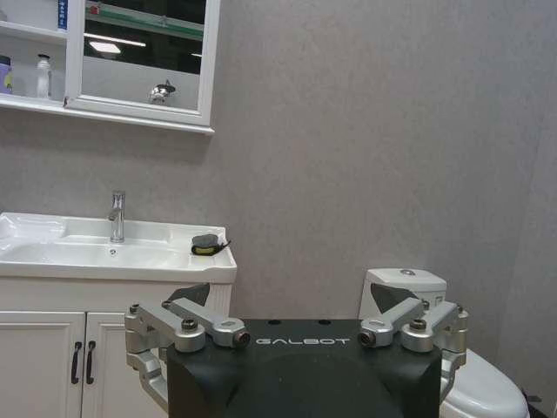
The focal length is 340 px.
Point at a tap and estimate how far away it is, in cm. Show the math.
Pixel: (118, 196)
Edges: (115, 242), (116, 191)
Size in the image = √((116 - 115)² + (242 - 191)²) = 51 px
Real size ≈ 19.3 cm
Distance from the camera = focal length · real size / size in the image = 340 · 19.3 / 51 = 128.7 cm
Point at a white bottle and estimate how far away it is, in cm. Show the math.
Pixel: (43, 65)
Edges: (43, 54), (43, 97)
Size in the image = 97 - 54 = 43 px
Real size ≈ 14.2 cm
Distance from the camera = focal length · real size / size in the image = 340 · 14.2 / 43 = 112.3 cm
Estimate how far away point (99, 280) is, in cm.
88.3
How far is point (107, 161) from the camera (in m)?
1.27
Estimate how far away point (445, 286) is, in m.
1.50
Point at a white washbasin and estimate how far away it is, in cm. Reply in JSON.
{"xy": [41, 246], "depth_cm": 113.1}
